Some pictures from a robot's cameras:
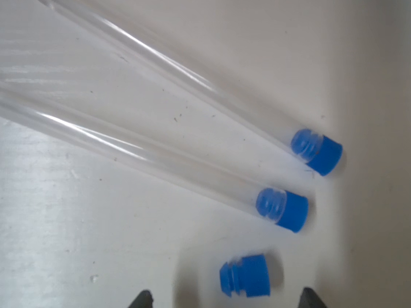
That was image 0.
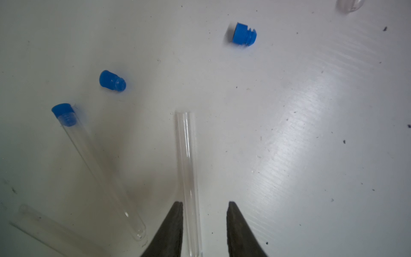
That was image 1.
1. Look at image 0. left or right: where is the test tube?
Left.
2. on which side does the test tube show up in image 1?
Left.
